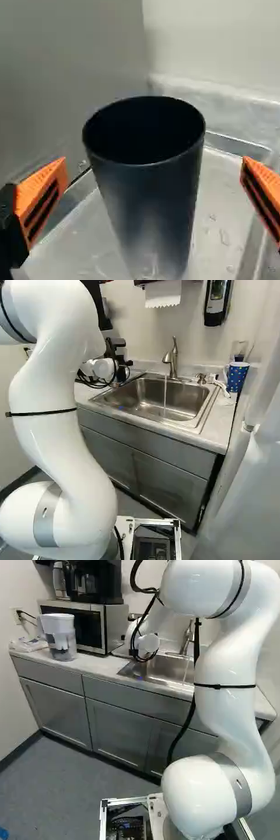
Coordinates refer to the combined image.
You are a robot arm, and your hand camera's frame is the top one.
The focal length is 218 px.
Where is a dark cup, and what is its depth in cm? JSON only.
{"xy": [148, 204], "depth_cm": 13.9}
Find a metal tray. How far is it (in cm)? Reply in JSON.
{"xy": [217, 228], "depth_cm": 25.3}
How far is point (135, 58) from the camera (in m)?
0.354
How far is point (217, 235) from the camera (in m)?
0.245
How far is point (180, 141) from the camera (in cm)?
19.4
